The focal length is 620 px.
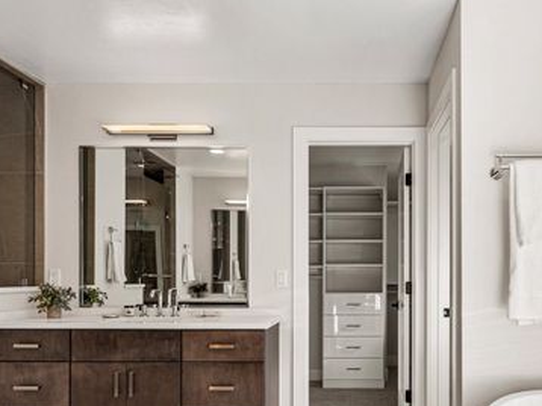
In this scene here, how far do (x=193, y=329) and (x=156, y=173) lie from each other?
1.25 m

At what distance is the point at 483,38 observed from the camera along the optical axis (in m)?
2.61

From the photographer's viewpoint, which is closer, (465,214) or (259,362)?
(465,214)

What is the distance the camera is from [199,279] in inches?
160

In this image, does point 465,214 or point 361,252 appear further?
point 361,252

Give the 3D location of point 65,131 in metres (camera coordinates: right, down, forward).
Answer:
(-1.26, -0.43, 4.18)

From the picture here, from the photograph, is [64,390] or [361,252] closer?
[64,390]

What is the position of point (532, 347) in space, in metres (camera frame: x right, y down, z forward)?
(1.10, 0.60, 2.44)

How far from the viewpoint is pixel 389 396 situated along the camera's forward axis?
5.49 meters

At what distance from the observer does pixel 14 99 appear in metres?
3.95

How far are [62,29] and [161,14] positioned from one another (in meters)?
0.57

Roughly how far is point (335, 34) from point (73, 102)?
186cm

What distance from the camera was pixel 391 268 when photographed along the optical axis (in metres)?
6.54

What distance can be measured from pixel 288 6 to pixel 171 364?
187 cm

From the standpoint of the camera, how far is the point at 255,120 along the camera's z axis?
4019 millimetres

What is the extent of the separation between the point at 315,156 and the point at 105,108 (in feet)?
7.60

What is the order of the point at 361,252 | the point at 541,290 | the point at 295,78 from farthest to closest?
the point at 361,252 > the point at 295,78 > the point at 541,290

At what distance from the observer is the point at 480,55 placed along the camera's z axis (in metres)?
2.60

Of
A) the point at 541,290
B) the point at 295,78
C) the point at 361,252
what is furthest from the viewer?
the point at 361,252

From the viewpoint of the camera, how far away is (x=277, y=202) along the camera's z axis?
393cm

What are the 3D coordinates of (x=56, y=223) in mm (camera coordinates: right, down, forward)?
(-1325, 148, 4124)

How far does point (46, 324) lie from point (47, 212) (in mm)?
933

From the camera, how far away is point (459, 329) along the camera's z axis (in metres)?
2.54
